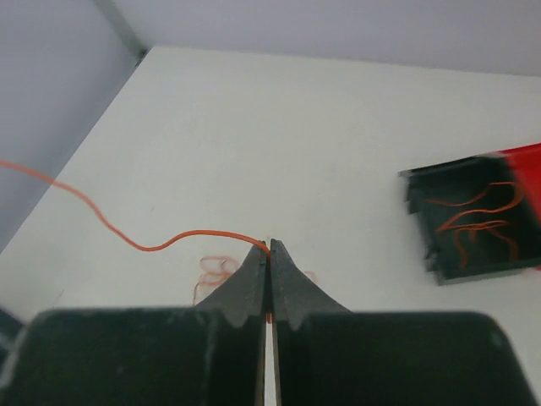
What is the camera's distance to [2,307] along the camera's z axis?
61.2 cm

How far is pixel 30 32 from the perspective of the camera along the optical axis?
0.69 metres

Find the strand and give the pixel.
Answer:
[169, 244]

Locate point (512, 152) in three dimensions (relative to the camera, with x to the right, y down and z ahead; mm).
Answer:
(337, -77, 456)

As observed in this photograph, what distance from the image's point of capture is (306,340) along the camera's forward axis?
0.04m

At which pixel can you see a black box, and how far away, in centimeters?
(478,272), 36.8 centimeters

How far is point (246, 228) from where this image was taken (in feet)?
1.81

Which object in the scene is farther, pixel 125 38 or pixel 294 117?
pixel 125 38

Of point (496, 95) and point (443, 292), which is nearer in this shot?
point (443, 292)

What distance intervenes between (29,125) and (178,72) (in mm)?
356

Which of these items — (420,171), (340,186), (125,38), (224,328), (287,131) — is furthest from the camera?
(125,38)

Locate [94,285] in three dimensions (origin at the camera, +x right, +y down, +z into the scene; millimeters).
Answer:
(-314, 138, 579)

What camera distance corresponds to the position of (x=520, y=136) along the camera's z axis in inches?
19.78

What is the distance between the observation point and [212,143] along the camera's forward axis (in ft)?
2.17

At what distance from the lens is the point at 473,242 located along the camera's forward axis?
447 mm

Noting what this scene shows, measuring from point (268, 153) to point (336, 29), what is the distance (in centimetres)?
27.1

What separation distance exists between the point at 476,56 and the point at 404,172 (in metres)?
0.27

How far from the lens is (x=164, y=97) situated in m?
0.77

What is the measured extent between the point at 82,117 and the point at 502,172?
90.4cm
